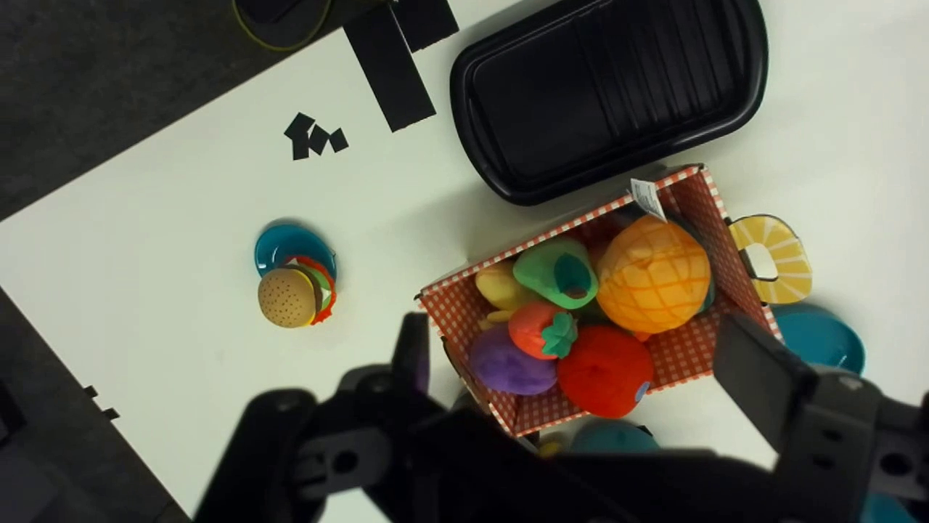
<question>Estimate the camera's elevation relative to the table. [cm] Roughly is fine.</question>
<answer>51 cm.</answer>
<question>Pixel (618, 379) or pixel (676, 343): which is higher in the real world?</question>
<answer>Pixel (618, 379).</answer>
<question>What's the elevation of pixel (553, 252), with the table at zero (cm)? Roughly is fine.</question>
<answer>11 cm.</answer>
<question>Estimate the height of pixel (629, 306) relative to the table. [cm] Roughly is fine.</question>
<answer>13 cm.</answer>
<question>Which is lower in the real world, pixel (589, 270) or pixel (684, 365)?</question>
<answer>Pixel (684, 365).</answer>
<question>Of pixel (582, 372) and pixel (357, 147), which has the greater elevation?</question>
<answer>Pixel (582, 372).</answer>
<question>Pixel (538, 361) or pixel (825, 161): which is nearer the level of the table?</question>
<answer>Pixel (825, 161).</answer>
